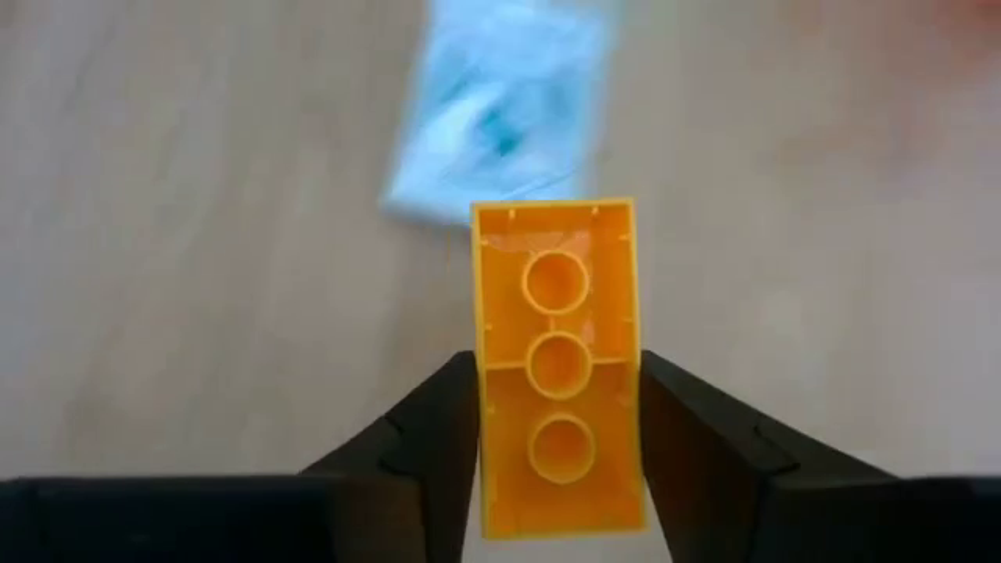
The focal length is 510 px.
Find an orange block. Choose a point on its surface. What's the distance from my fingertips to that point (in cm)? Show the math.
Where the fingertips would meet: at (551, 371), depth ≈ 10.9 cm
Orange block: at (554, 247), depth ≈ 10.4 cm
Forward = object depth - fingertip depth = 10.4 - 10.9 = -0.5 cm
Right of the fingertips ≈ 0.0 cm
Down from the fingertips ≈ -2.6 cm
Total distance = √(forward² + right² + down²) = √((-0.5)² + 0.0² + (-2.6)²) = 2.6 cm
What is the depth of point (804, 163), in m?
0.22
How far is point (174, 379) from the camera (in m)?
0.17
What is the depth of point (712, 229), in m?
0.21
